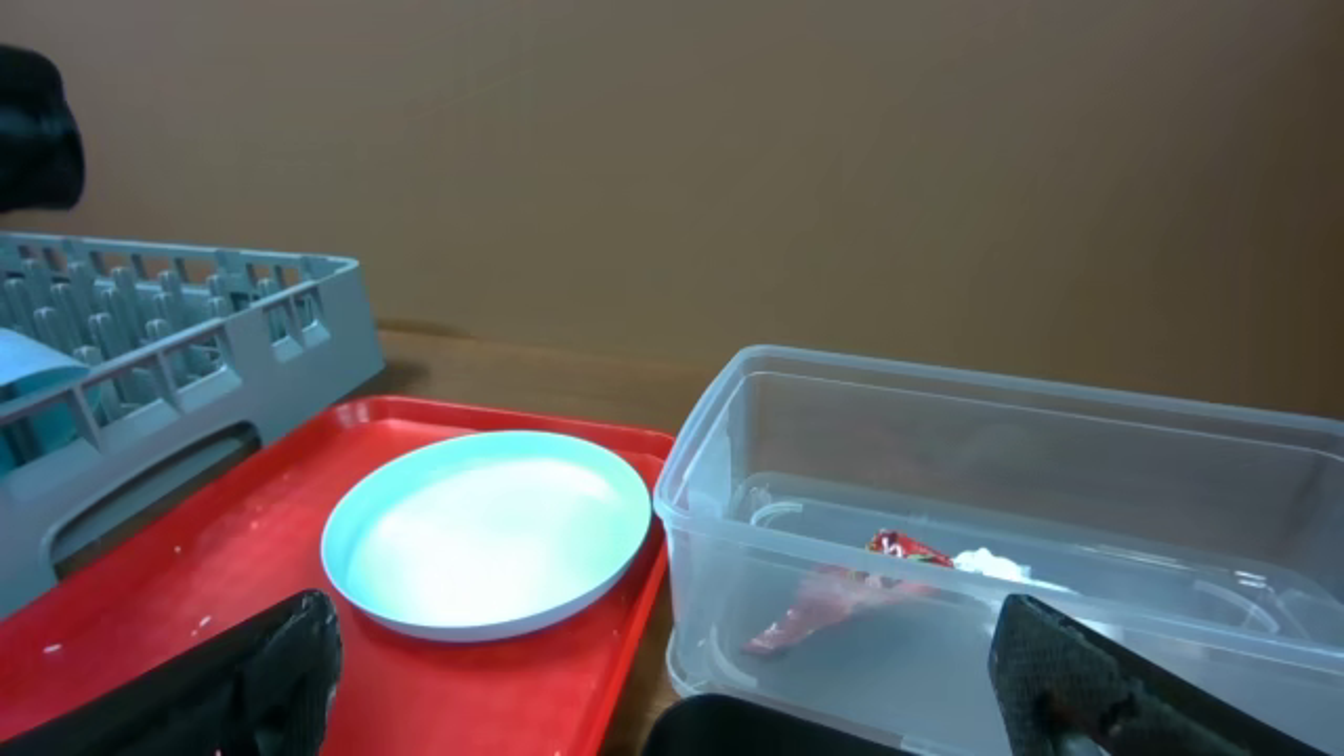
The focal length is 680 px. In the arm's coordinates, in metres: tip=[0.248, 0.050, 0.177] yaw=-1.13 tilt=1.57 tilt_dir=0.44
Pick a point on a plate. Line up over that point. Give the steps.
Plate: at (488, 532)
Spot straight below the gripper: below the image
Error right in the image ≈ -0.102 m
Error up in the image ≈ 0.256 m
Image right, in the arm's axes = (cos(yaw), sin(yaw)) = (cos(-1.13), sin(-1.13)) = (0.427, -0.904)
Image up, in the arm's axes = (-sin(yaw), cos(yaw)) = (0.904, 0.427)
Move = error right × image right + error up × image up = -0.102 × (0.427, -0.904) + 0.256 × (0.904, 0.427) = (0.188, 0.202) m
New position = tip + move = (0.248, 0.050) + (0.188, 0.202) = (0.436, 0.252) m
Length of the move = √(0.188² + 0.202²) = 0.276 m
Already lined up (within 0.02 m)? 0.276 ≥ 0.02, so no
